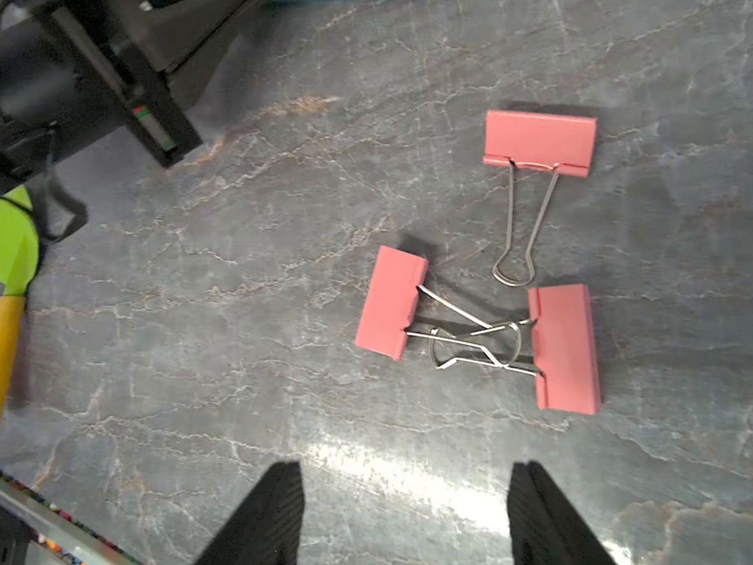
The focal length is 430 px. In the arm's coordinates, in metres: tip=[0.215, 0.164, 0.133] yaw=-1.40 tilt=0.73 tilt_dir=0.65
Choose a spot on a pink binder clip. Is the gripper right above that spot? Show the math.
Pink binder clip: pixel (544, 142)
Spot straight below the gripper: (499, 402)
Error right in the image ≈ 0.027 m
Error up in the image ≈ 0.115 m
Image right, in the arm's axes = (cos(yaw), sin(yaw)) = (cos(-1.40), sin(-1.40)) = (0.170, -0.985)
Image up, in the arm's axes = (-sin(yaw), cos(yaw)) = (0.985, 0.170)
Move = error right × image right + error up × image up = 0.027 × (0.170, -0.985) + 0.115 × (0.985, 0.170) = (0.118, -0.007) m
Goal = tip + move = (0.215, 0.164) + (0.118, -0.007) = (0.333, 0.157) m
Distance to move = √(0.118² + (-0.007)²) = 0.118 m
Lined up (within 0.02 m)? 0.118 ≥ 0.02, so no
